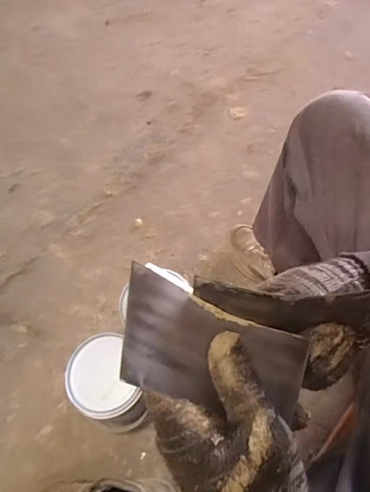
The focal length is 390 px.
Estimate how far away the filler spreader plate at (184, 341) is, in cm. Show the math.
Edges: (125, 320), (302, 382)
Actual span: about 11.7 cm
Span in pixels = sqrt((302 - 125)^2 + (382 - 320)^2) = 188 px
Depth = focal length * actual span / span in pixels = 390 * 11.7 / 188 = 24.3 cm
